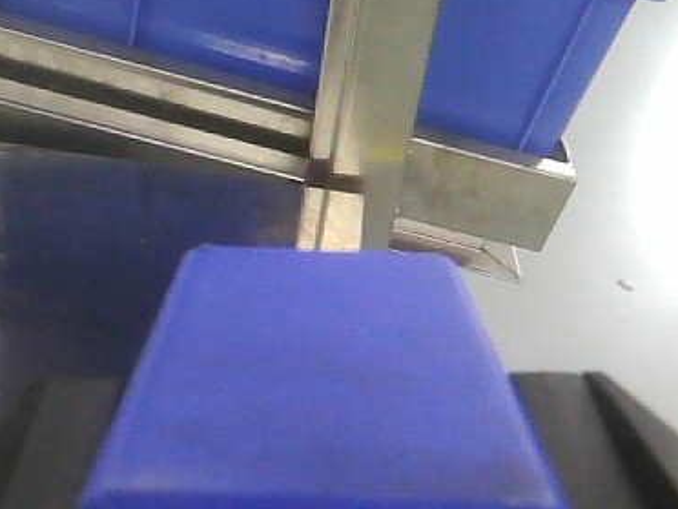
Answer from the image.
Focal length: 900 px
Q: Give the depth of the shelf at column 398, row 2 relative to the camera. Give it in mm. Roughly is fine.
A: 513
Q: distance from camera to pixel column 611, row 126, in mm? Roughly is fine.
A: 2291
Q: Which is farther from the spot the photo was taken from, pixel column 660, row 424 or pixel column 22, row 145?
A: pixel column 22, row 145
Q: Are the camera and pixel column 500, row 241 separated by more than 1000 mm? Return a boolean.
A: False
